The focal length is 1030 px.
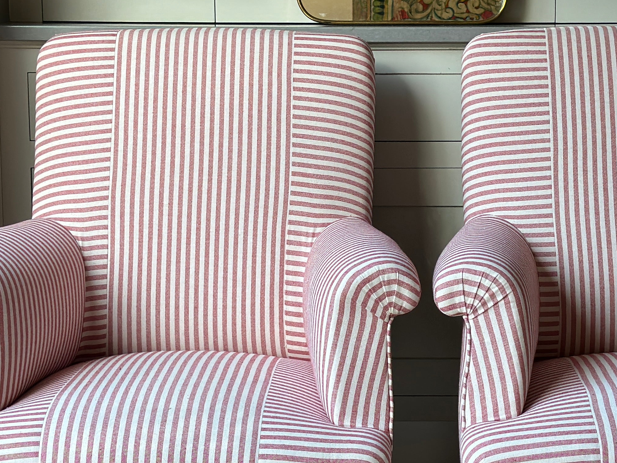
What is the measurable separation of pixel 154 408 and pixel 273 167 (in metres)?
0.53

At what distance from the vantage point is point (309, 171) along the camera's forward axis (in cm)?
184

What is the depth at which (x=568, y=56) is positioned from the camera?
6.02ft

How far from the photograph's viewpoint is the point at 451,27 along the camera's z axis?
2.02m

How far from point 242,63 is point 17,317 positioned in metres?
0.61

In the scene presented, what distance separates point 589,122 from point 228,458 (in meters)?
0.88

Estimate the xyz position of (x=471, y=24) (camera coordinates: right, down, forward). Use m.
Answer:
(0.35, -0.44, 2.15)

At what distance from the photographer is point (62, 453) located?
4.68ft

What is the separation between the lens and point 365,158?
1.87 metres

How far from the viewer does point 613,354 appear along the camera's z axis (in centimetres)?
170

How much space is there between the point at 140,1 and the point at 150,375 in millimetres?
983

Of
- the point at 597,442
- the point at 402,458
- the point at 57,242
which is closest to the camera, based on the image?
the point at 597,442

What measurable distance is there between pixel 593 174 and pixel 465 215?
0.79ft

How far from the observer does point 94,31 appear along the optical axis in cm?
197

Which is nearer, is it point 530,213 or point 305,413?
point 305,413

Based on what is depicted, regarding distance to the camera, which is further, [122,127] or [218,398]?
[122,127]

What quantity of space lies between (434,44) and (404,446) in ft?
2.77

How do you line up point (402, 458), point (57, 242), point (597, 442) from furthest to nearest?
point (402, 458) → point (57, 242) → point (597, 442)

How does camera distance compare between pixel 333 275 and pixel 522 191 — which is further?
pixel 522 191

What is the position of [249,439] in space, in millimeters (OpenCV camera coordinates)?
(-78, 281, 1415)

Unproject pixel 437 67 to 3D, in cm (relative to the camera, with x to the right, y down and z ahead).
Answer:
(26, -33, 203)

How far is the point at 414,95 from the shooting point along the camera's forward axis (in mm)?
2040

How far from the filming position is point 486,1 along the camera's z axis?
2.16 metres
